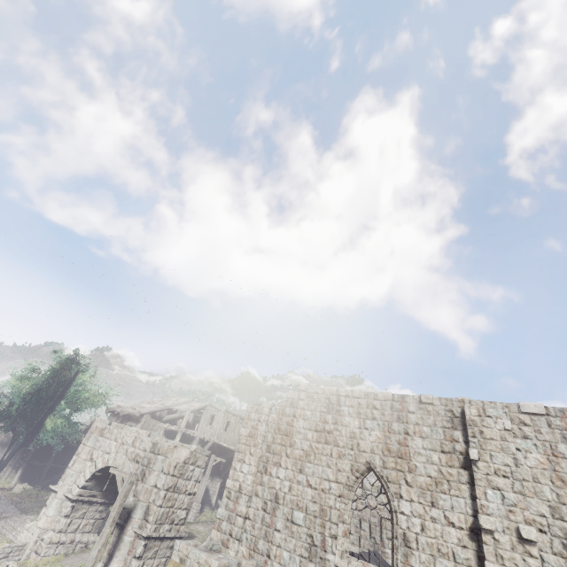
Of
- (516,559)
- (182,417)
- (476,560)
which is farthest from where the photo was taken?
(182,417)

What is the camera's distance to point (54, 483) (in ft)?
111

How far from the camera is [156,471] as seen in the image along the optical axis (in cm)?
1423

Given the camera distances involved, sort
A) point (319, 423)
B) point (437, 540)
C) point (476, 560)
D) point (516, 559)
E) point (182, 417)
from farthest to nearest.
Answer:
point (182, 417)
point (319, 423)
point (437, 540)
point (476, 560)
point (516, 559)

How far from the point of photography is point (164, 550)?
1352 cm

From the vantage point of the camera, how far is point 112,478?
16.6 meters

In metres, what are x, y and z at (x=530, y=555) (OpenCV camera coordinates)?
(6.79, 7.50, 7.80)

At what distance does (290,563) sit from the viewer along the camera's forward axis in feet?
34.0

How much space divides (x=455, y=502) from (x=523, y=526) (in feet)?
5.66

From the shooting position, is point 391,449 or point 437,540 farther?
point 391,449

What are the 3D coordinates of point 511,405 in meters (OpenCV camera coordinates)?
(8.26, 4.41, 10.27)

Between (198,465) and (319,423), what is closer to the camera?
(319,423)

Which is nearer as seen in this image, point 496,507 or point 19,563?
point 496,507

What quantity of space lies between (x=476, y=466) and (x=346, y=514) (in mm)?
4939

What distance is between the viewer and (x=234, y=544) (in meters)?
11.2

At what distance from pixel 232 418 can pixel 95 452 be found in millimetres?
14114

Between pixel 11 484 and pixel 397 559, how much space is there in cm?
3821

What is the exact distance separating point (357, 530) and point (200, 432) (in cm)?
1623

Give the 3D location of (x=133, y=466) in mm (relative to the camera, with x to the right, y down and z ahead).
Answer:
(-7978, 9720, 15062)

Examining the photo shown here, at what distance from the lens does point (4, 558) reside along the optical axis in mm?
13203

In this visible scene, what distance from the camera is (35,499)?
24.7 meters

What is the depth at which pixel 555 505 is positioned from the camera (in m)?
8.34

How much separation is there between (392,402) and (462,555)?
4.77m
